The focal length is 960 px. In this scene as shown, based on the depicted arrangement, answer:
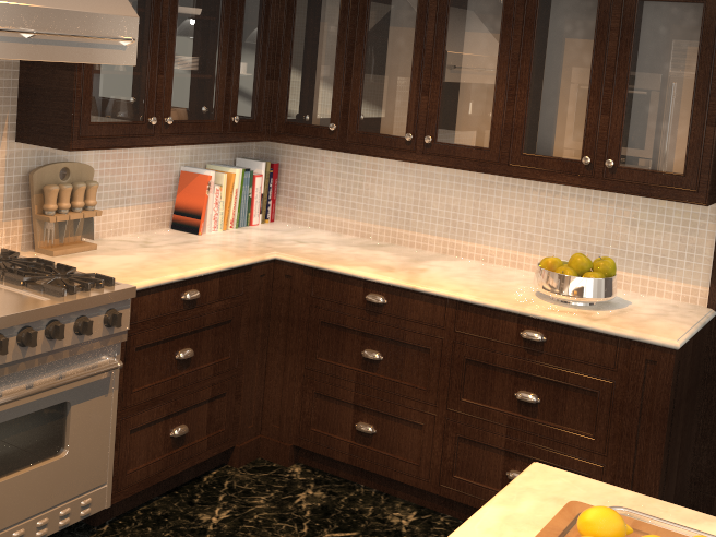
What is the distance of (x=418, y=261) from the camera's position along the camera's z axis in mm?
4219

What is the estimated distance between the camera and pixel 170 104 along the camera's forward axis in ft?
12.7

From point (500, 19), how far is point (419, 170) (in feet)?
2.89

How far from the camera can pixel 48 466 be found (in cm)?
325

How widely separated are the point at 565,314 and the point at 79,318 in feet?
5.56

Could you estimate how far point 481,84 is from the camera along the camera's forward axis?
12.7 ft

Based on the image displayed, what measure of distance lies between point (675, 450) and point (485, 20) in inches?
70.4

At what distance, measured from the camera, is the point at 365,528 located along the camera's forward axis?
12.5 ft

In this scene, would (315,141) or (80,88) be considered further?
(315,141)

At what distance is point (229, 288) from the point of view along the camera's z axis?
12.9ft

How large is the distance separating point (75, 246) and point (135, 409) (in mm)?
706

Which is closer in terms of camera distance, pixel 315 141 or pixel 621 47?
pixel 621 47

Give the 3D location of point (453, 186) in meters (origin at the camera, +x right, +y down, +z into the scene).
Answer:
(0.43, -0.37, 4.34)

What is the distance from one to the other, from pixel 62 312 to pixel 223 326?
97 centimetres

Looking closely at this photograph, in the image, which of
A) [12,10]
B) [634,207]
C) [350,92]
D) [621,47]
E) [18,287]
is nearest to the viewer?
[12,10]

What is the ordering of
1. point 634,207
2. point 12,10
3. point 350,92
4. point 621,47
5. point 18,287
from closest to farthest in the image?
point 12,10 < point 18,287 < point 621,47 < point 634,207 < point 350,92

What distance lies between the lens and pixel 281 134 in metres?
4.43

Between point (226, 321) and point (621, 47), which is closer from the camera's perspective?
point (621, 47)

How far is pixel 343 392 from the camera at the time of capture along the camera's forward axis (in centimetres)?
408

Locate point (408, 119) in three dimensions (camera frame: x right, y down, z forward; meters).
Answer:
(0.22, -0.63, 4.07)

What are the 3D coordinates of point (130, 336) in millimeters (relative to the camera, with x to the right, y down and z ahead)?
(-813, 240, 3489)

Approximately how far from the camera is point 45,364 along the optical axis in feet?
10.3

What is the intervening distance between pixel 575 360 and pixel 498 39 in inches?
51.0
